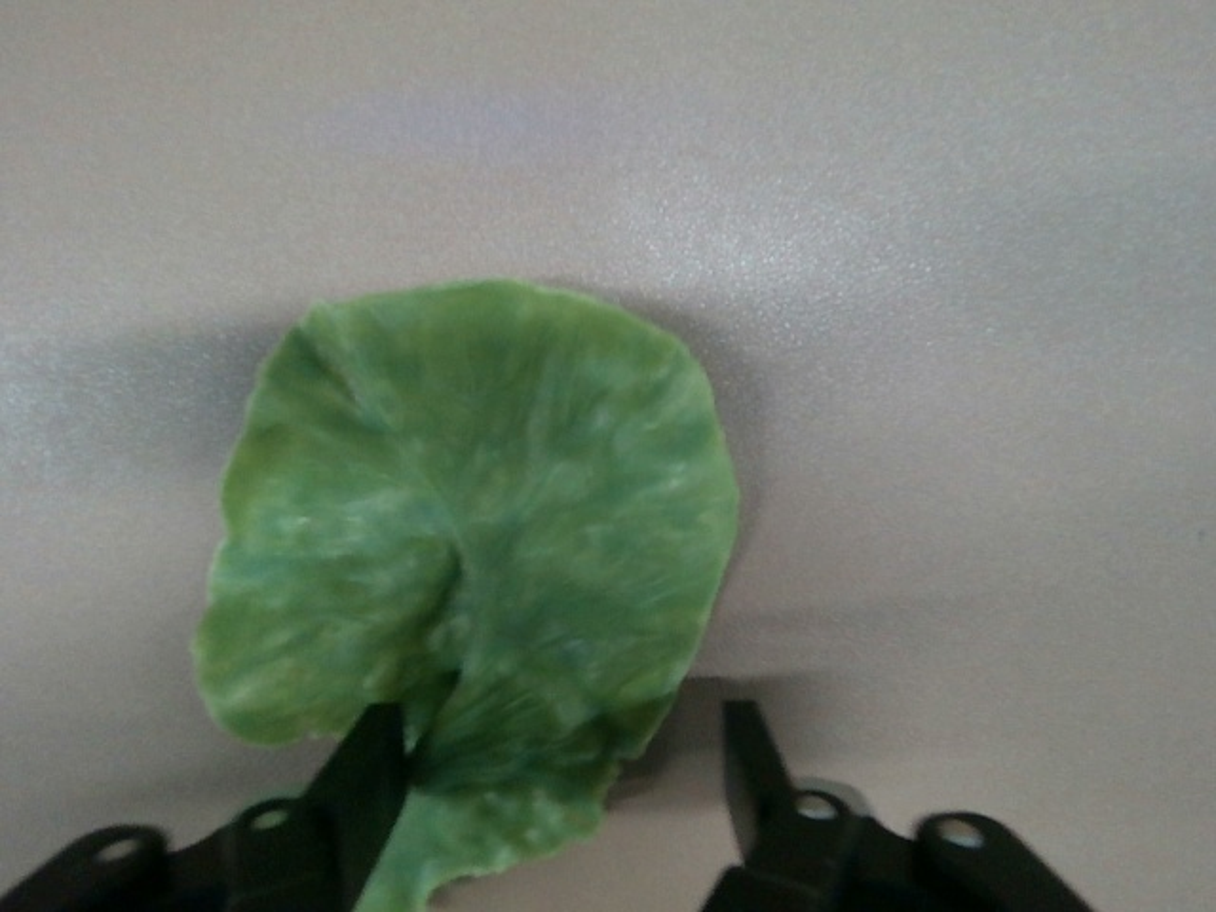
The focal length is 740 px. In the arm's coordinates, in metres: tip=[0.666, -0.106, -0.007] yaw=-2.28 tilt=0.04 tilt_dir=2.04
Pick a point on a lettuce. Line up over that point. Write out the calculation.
Lettuce: at (466, 572)
Where the gripper would land: (564, 726)
Gap right in the image ≈ -0.017 m
Gap up in the image ≈ 0.040 m
Image right, in the arm's axes = (cos(yaw), sin(yaw)) = (cos(-2.28), sin(-2.28)) = (-0.651, -0.759)
Image up, in the arm's axes = (-sin(yaw), cos(yaw)) = (0.759, -0.651)
Move = gap right × image right + gap up × image up = -0.017 × (-0.651, -0.759) + 0.040 × (0.759, -0.651) = (0.041, -0.013) m
Target = tip + move = (0.666, -0.106) + (0.041, -0.013) = (0.707, -0.119) m
Distance to move = √(0.041² + (-0.013)²) = 0.043 m
Lined up before moving (within 0.02 m)? 0.043 ≥ 0.02, so no
